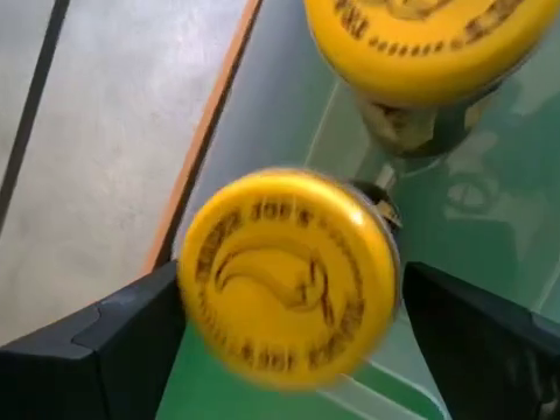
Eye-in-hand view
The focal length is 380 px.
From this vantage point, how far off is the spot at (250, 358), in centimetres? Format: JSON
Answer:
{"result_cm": 8.0}
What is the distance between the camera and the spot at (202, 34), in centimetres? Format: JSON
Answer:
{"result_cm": 118.8}
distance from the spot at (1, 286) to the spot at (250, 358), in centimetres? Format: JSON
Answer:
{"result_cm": 176.1}
